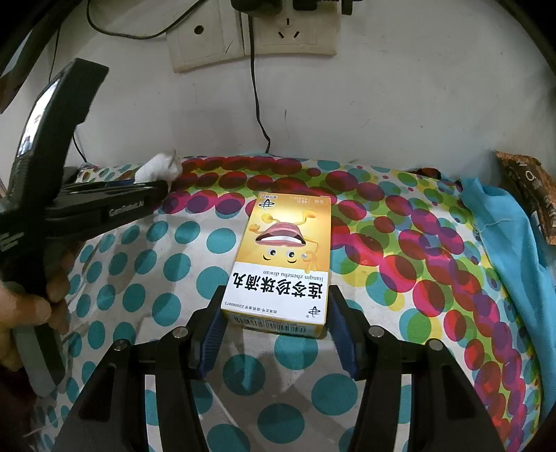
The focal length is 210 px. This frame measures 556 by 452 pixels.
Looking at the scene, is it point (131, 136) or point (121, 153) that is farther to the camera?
point (121, 153)

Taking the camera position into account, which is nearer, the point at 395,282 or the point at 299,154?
the point at 395,282

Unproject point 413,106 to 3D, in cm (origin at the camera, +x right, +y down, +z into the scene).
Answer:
(13.3, -12.6, 15.0)

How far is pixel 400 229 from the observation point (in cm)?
15.1

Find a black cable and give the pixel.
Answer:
[258,114]

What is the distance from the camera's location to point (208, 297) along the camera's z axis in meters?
0.13

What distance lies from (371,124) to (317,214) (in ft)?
0.44

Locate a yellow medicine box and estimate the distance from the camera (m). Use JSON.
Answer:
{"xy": [285, 243], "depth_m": 0.114}

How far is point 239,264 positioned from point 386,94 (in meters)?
0.20

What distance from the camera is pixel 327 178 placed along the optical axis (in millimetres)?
197

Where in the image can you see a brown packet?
(531, 187)

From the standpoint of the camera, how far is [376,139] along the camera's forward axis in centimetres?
19.0

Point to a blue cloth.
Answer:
[503,243]

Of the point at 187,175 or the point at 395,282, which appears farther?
the point at 187,175

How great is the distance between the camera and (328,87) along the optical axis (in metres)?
0.16

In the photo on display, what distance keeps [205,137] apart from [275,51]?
0.13 m

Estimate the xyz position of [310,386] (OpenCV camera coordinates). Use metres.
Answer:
(0.017, 0.079, 0.091)

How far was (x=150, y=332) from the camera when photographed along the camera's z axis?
0.11 metres

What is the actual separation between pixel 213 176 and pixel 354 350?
0.673 ft

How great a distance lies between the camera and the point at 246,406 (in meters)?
0.09

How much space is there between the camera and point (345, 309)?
0.09m
